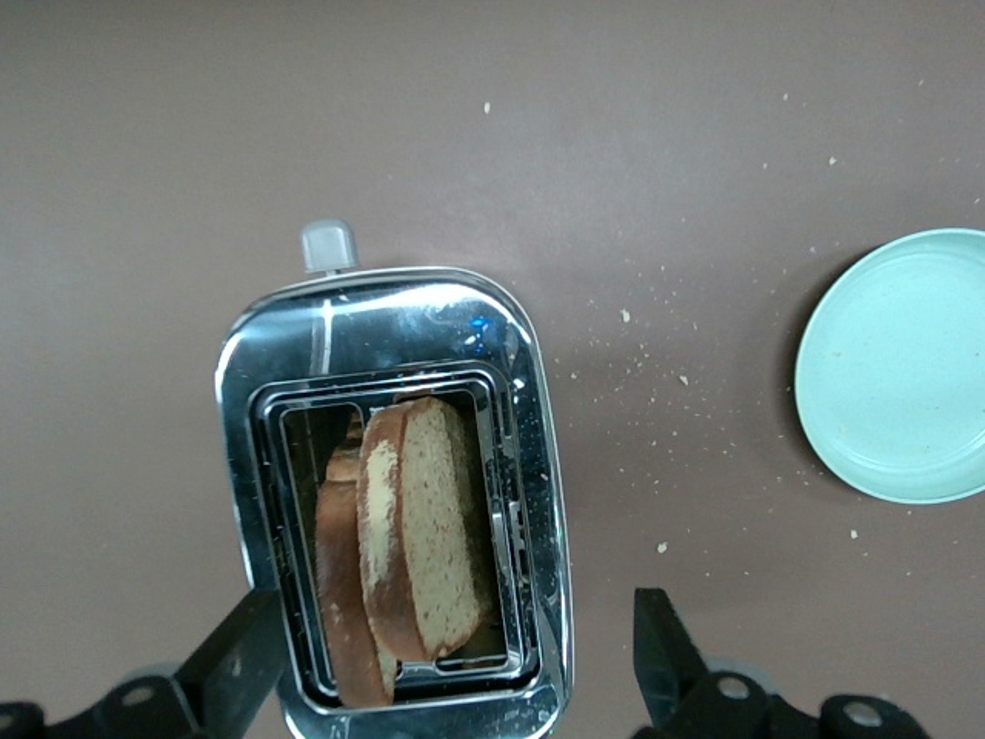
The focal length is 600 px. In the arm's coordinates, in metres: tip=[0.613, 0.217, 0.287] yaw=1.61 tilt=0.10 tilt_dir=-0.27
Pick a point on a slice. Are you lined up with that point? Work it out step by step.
Slice: at (425, 545)
Where the gripper would land: (481, 471)
Error right in the image ≈ -0.021 m
Error up in the image ≈ -0.018 m
Image right, in the arm's axes = (cos(yaw), sin(yaw)) = (cos(1.61), sin(1.61)) = (-0.039, 0.999)
Image up, in the arm's axes = (-sin(yaw), cos(yaw)) = (-0.999, -0.039)
Move = error right × image right + error up × image up = -0.021 × (-0.039, 0.999) + (-0.018) × (-0.999, -0.039) = (0.019, -0.020) m
Goal = tip + move = (0.613, 0.217) + (0.019, -0.020) = (0.632, 0.197) m
Distance to move = √(0.019² + (-0.020)²) = 0.028 m
Lined up (within 0.02 m)? 0.028 ≥ 0.02, so no
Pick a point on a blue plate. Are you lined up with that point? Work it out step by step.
Blue plate: at (890, 361)
Where the gripper would land: (481, 471)
Error right in the image ≈ 0.293 m
Error up in the image ≈ 0.017 m
Image right, in the arm's axes = (cos(yaw), sin(yaw)) = (cos(1.61), sin(1.61)) = (-0.039, 0.999)
Image up, in the arm's axes = (-sin(yaw), cos(yaw)) = (-0.999, -0.039)
Move = error right × image right + error up × image up = 0.293 × (-0.039, 0.999) + 0.017 × (-0.999, -0.039) = (-0.028, 0.292) m
Goal = tip + move = (0.613, 0.217) + (-0.028, 0.292) = (0.585, 0.509) m
Distance to move = √((-0.028)² + 0.292²) = 0.293 m
Lined up (within 0.02 m)? 0.293 ≥ 0.02, so no
